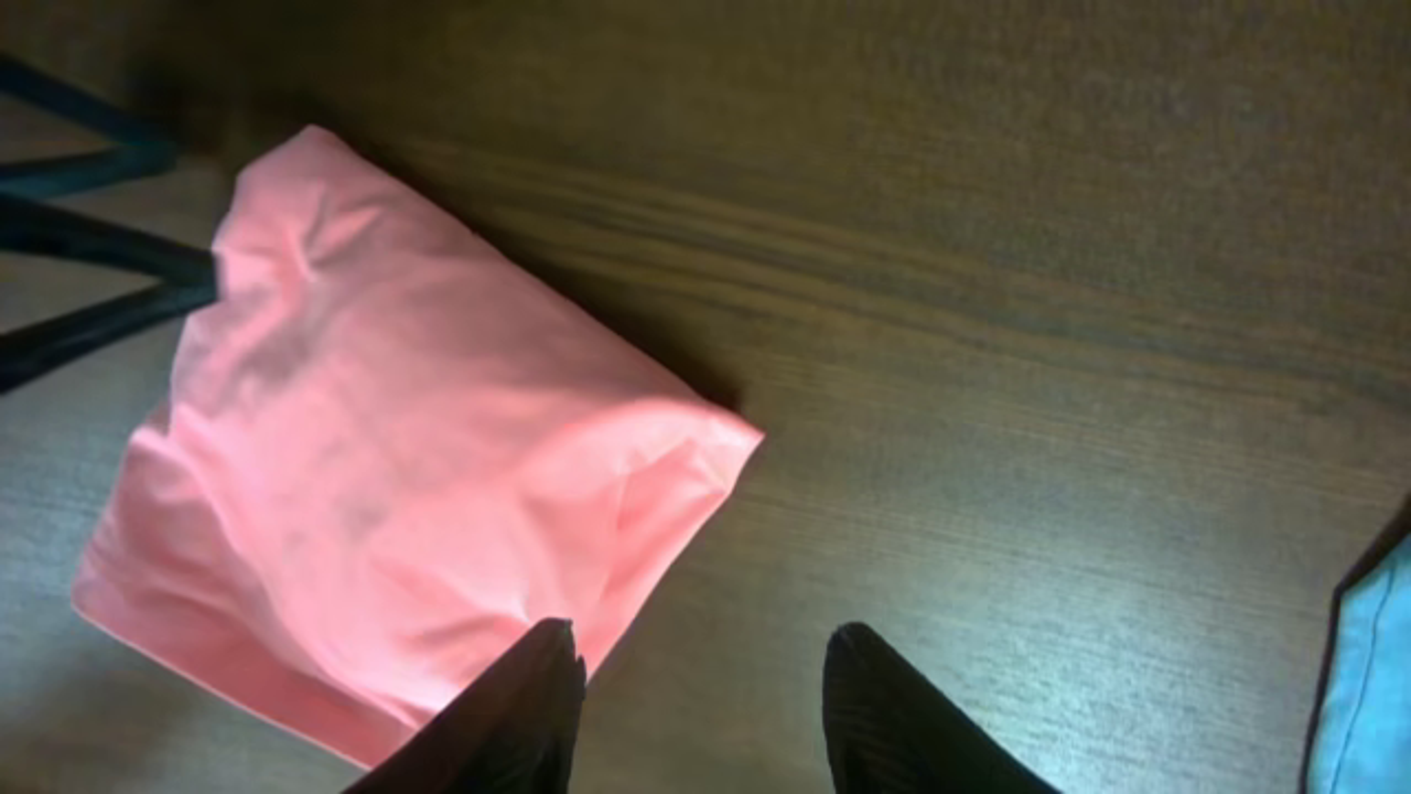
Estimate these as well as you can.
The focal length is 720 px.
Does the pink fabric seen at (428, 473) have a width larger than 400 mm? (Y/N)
N
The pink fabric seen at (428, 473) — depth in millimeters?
223 mm
